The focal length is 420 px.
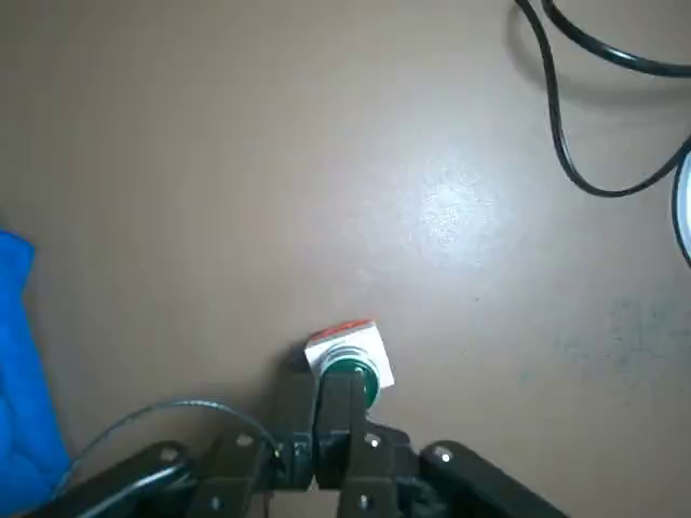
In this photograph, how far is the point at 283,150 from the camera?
24.2 centimetres

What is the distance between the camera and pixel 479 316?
245 mm

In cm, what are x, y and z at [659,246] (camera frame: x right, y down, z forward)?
(18.2, -1.0, 24.2)

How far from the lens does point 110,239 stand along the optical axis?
0.246 meters

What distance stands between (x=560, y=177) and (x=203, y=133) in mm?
210

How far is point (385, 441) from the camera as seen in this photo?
9.9 centimetres

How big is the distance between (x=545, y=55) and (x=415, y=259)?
0.139 m

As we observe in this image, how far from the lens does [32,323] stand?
249 millimetres

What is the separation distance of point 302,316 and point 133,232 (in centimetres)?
11.2

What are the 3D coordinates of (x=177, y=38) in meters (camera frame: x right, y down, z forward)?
(-0.099, -0.131, 0.240)

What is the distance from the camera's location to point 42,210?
0.806 ft

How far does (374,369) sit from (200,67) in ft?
0.645

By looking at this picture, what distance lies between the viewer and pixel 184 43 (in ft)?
0.789

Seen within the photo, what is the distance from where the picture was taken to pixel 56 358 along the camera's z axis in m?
0.249

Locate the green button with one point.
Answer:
(370, 383)
